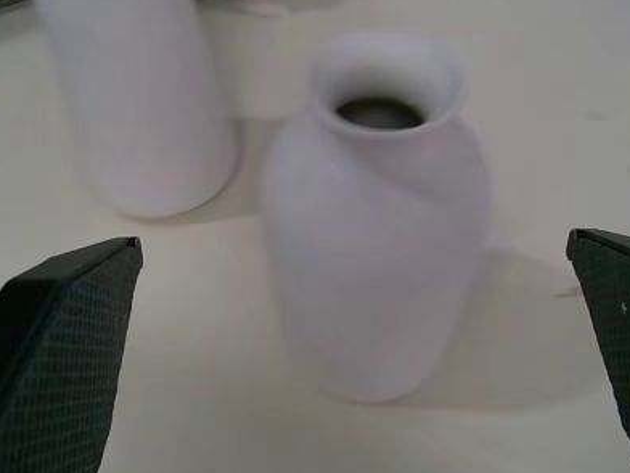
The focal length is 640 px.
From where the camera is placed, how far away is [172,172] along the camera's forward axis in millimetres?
297

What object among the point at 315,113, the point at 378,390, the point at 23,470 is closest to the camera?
the point at 23,470

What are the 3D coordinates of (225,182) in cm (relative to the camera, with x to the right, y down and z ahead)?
(-4.6, -2.8, 32.4)

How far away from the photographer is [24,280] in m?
0.076

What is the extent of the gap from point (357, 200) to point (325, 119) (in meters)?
0.027

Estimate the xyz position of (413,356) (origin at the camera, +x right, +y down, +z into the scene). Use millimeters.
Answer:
(36, 44, 239)

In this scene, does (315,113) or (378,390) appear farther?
(378,390)

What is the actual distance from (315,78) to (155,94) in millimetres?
106

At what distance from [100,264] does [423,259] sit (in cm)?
12.8

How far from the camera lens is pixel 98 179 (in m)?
0.309

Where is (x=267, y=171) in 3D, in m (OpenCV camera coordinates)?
(-0.016, -0.022, 0.210)

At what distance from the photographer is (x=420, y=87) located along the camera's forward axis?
0.195m

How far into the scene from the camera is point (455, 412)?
10.40 inches

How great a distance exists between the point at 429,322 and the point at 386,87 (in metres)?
0.082

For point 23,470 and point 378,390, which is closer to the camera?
point 23,470

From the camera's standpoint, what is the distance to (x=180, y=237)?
31.7cm

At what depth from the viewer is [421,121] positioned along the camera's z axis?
200 mm

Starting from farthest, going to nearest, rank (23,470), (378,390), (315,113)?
(378,390)
(315,113)
(23,470)

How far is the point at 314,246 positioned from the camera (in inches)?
7.93

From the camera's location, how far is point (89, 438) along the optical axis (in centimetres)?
8.0

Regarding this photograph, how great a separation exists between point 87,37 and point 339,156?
0.127 meters

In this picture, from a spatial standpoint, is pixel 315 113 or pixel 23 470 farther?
pixel 315 113

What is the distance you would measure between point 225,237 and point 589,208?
18.6 cm
